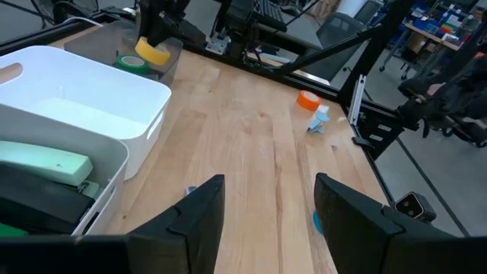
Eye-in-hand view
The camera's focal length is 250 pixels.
1. What's the distance between the gripper's fingertips and the white bin at 70,88? (in inches) Number only.
15.3
